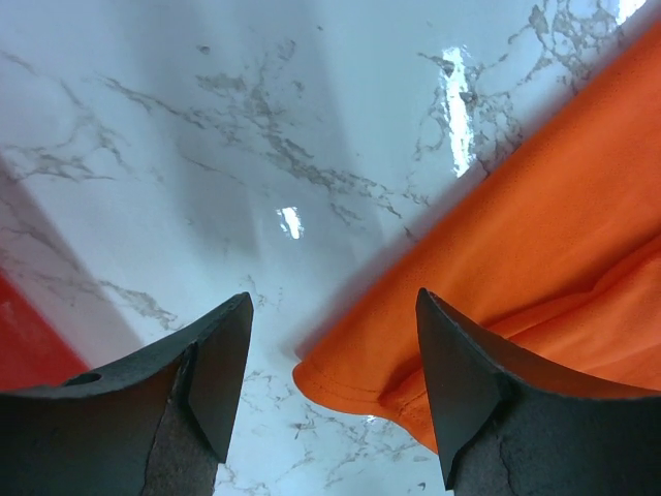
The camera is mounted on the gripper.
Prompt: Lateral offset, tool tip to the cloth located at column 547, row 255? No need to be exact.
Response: Right: 9 centimeters

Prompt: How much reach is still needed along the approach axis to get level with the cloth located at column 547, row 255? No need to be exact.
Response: 3 centimeters

